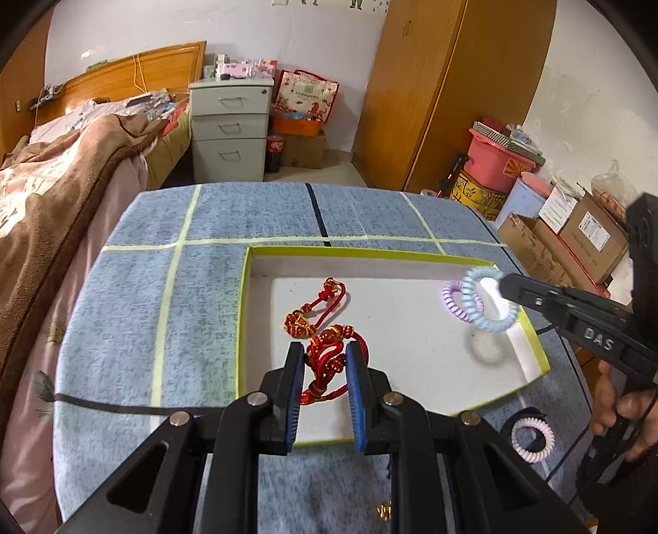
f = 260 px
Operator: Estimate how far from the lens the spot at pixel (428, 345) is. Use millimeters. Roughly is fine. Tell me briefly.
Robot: 206mm or so.
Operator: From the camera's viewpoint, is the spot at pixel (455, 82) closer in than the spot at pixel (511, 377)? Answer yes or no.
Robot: no
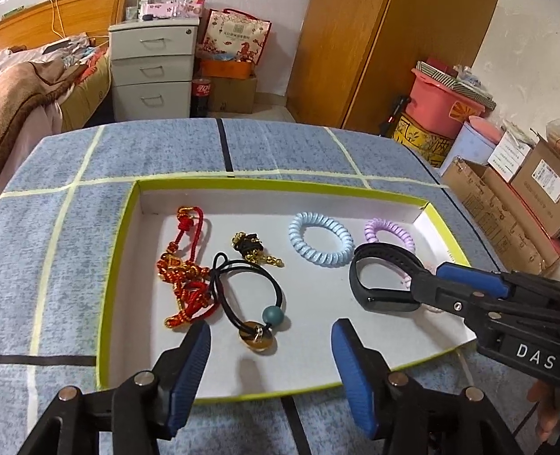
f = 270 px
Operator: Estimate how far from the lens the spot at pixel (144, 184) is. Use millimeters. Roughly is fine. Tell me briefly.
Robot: 185mm or so.
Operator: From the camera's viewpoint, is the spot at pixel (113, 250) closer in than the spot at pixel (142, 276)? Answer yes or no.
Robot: yes
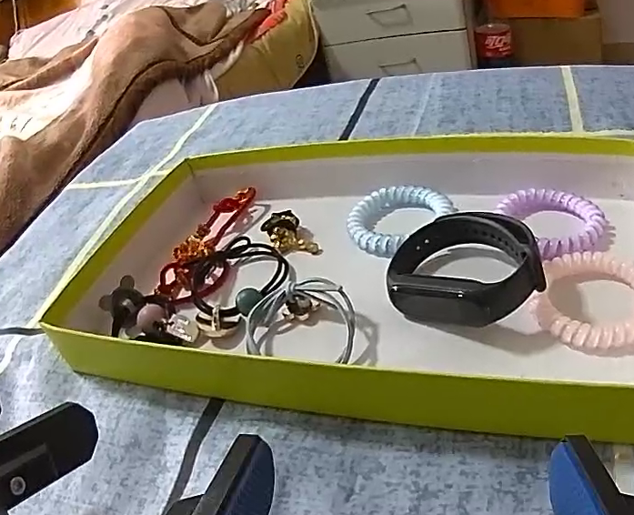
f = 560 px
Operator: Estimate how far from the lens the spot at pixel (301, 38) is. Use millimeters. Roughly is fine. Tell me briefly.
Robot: 1352mm or so.
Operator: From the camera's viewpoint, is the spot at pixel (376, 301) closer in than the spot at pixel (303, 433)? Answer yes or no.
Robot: no
